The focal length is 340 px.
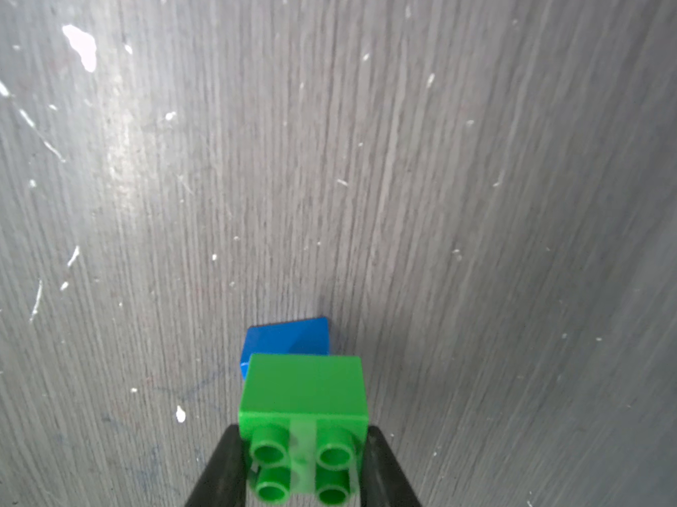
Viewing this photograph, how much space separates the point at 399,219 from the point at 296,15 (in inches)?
2.53

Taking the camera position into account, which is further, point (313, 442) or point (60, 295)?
point (60, 295)

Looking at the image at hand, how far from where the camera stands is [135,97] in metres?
0.096

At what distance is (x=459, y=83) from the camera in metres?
0.101

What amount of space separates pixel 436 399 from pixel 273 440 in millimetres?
95

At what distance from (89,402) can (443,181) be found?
0.172 meters

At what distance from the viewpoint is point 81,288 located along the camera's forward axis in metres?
0.122

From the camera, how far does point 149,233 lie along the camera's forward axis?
4.51 inches

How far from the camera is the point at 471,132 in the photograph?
10.8 cm

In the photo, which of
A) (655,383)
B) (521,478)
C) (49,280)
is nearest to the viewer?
(49,280)

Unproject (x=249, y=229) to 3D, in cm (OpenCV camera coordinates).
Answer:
(-3.1, -0.8, 11.6)

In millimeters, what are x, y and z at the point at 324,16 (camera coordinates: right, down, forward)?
(-4, -60, 91)

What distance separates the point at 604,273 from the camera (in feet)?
0.431

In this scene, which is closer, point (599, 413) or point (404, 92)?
point (404, 92)

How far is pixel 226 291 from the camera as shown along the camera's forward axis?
12.6 cm

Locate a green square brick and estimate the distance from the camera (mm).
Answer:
(303, 388), 89 mm

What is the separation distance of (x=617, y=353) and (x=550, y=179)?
0.083 m

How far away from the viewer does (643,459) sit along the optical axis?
17.9 cm
